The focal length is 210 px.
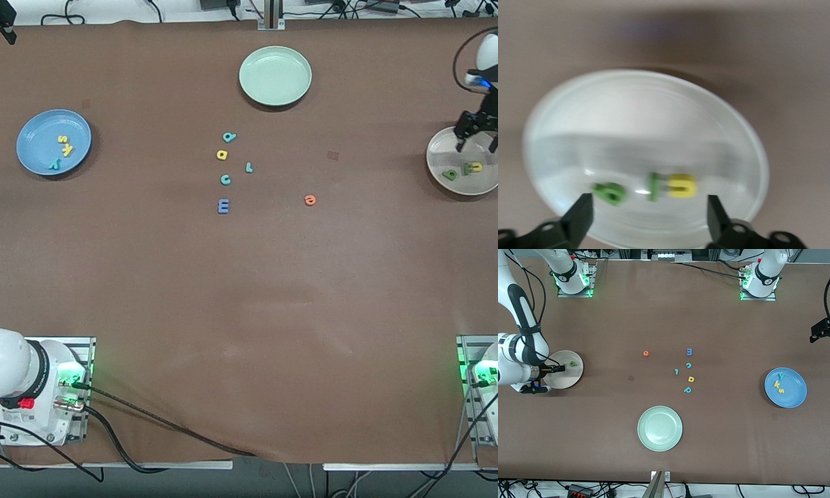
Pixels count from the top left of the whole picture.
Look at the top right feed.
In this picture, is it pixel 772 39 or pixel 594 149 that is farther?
pixel 594 149

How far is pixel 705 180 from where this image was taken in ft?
0.631

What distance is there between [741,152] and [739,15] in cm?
9.9

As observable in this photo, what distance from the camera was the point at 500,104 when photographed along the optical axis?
0.184 metres

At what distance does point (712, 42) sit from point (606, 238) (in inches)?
8.64

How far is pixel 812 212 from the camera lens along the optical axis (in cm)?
20.0

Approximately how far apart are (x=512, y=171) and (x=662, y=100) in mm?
189

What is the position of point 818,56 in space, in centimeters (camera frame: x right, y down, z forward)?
(10.2, -4.5, 13.5)

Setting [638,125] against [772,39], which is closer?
[772,39]

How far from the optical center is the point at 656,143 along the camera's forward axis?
0.180 metres

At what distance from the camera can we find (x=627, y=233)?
0.746 feet

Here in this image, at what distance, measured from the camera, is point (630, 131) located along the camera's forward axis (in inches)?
6.97

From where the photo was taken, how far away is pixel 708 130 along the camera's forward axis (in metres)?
0.167

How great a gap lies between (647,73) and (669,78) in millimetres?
15

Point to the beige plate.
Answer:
(643, 113)

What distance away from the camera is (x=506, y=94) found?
0.178m

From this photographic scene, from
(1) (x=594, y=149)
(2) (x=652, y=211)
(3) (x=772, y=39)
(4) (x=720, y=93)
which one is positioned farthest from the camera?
(2) (x=652, y=211)

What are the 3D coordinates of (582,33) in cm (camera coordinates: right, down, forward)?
(-5.8, -6.5, 14.6)
